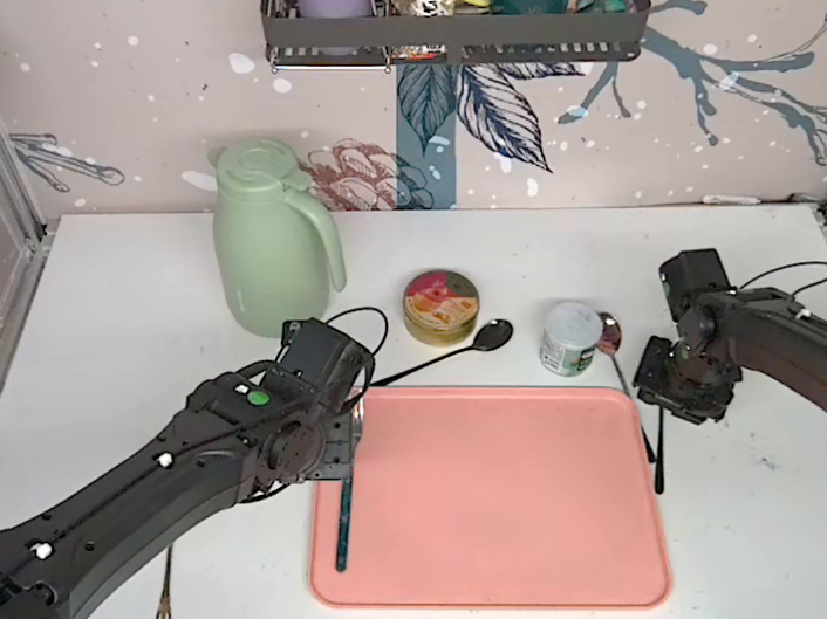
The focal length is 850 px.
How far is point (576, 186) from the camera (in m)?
1.26
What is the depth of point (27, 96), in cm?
110.1
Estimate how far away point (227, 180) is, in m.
0.95
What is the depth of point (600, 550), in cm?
91.7
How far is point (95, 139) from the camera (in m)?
1.18
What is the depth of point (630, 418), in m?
1.02
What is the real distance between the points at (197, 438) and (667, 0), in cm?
80.6
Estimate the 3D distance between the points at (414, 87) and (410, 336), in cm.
33.5
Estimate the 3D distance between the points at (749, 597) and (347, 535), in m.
0.46
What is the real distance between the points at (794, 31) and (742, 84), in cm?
9.5
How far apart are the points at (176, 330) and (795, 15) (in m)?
0.88
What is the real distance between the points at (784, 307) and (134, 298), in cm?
80.1
